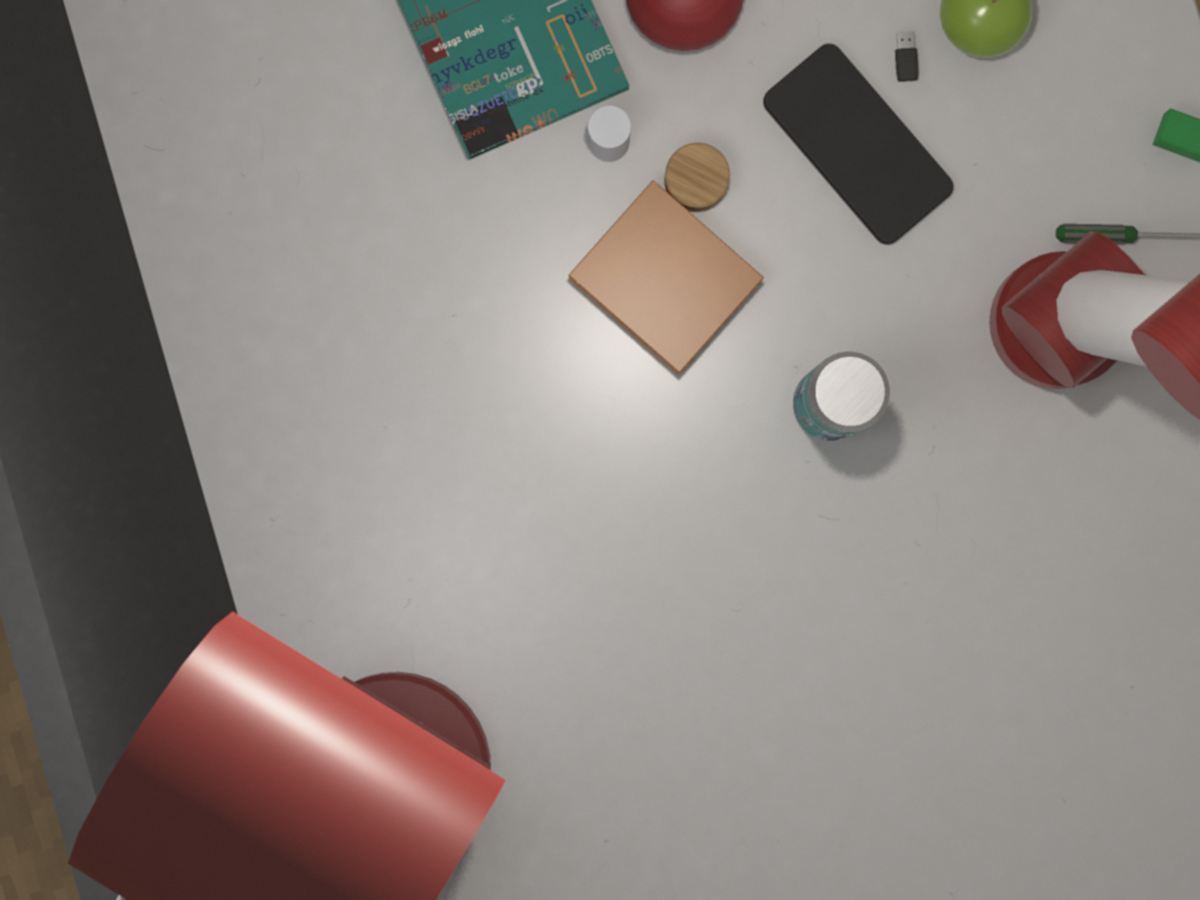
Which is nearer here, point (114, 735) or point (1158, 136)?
point (114, 735)

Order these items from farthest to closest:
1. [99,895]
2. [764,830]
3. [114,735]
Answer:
[764,830]
[114,735]
[99,895]

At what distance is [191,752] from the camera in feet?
2.42

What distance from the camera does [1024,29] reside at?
5.227ft

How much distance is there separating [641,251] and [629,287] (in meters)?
0.03

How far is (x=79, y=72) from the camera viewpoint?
5.302 feet

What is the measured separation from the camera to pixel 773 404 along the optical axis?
5.332ft

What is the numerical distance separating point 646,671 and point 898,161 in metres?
0.40

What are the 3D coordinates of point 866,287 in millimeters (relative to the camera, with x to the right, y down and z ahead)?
(190, -116, 1629)

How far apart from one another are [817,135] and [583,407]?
0.837 feet

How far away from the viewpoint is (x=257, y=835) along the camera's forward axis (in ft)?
2.42

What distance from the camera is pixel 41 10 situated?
1536 millimetres

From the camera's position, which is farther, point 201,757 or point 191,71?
point 191,71

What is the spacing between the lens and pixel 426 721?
158.1 centimetres

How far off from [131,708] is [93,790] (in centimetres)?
13.0

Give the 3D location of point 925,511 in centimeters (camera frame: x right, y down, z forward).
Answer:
(23.1, 4.4, 162.2)

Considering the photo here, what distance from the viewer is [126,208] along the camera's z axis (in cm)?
163.1
